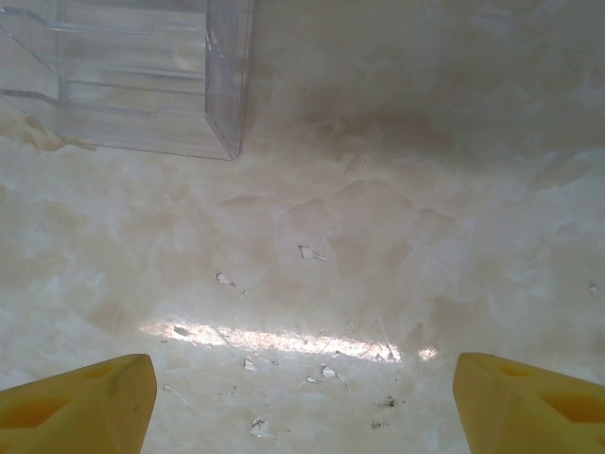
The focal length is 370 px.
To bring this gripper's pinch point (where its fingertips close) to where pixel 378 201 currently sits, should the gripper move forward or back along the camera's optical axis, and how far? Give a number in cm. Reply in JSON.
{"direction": "forward", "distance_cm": 10.8}

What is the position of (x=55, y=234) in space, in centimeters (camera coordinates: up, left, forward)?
(-0.2, 15.0, 22.3)

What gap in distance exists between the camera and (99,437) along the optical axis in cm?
7.0

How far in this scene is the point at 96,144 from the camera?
212 mm

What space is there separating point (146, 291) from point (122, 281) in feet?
0.05

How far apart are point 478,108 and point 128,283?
22.0 cm

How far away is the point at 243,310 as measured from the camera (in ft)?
0.72

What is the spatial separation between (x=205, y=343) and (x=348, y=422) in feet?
0.32

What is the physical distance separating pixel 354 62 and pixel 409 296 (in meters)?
0.13

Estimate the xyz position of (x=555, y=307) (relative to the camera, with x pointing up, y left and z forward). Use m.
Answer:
(-0.042, -0.137, 0.200)

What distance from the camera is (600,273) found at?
0.639 ft

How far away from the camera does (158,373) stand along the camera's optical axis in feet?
0.76

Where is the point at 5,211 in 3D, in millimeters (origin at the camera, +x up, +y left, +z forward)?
(12, 181, 224)

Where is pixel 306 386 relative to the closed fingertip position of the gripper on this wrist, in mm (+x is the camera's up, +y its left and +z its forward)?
(-57, -2, 128)

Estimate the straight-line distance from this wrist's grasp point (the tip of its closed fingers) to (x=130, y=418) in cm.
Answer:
4.1

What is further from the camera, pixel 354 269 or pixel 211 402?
pixel 211 402

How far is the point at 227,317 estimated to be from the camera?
0.22 m

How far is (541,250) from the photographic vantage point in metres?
0.20

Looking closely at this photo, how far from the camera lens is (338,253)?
207 mm

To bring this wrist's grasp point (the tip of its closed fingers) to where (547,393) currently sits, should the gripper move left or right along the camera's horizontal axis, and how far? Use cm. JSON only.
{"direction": "right", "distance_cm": 4.6}

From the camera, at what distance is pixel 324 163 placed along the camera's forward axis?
7.90 inches

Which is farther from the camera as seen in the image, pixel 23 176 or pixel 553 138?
pixel 23 176

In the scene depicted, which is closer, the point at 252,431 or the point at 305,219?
the point at 305,219

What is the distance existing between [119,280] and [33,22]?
15.2 centimetres

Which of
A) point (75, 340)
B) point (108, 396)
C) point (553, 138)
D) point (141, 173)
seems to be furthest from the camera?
point (75, 340)

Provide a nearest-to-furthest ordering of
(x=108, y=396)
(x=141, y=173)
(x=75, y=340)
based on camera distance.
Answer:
1. (x=108, y=396)
2. (x=141, y=173)
3. (x=75, y=340)
